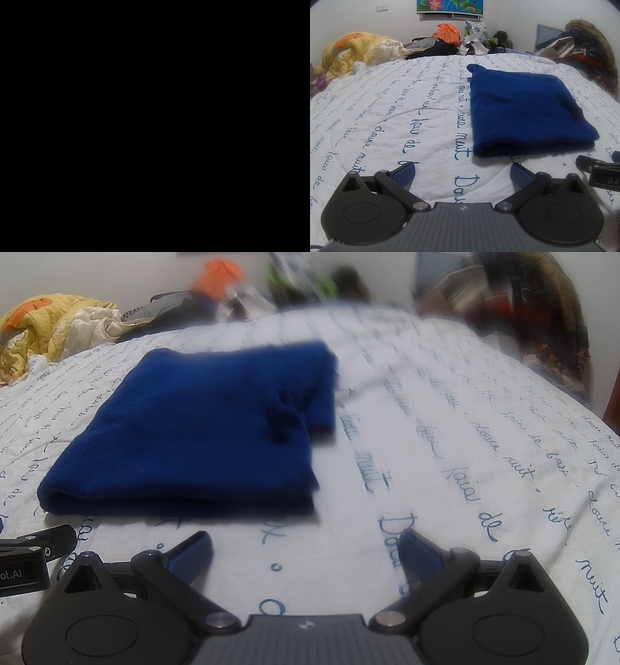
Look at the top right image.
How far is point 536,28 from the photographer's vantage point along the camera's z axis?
175.9cm

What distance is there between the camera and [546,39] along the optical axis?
1.67 meters

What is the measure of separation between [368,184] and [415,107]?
0.613 feet

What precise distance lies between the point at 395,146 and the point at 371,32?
7.245ft

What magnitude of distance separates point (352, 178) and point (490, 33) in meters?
3.02

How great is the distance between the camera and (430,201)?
11.8cm

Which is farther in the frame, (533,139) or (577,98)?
(577,98)

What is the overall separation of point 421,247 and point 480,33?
8.739 ft

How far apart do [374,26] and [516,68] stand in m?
2.08

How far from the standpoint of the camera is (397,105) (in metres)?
0.26

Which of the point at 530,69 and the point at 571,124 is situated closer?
the point at 571,124

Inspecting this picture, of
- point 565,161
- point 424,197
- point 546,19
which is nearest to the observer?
point 424,197

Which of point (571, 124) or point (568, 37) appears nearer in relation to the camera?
point (571, 124)

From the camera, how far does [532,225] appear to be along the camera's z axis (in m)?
0.04

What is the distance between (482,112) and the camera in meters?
0.18

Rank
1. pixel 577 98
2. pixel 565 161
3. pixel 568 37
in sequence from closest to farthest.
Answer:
pixel 565 161
pixel 577 98
pixel 568 37

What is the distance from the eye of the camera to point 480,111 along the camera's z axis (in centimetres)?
18.7

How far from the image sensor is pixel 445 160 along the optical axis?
156 mm

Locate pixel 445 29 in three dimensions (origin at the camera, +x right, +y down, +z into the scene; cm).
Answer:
(-19.7, -109.9, 129.2)

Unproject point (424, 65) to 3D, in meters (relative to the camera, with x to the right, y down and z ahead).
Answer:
(-0.149, -0.245, 0.498)

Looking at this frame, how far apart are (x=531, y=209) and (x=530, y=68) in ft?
1.98

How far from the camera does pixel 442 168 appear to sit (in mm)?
149

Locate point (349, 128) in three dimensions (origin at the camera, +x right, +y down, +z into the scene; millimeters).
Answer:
(-202, -3, 199)
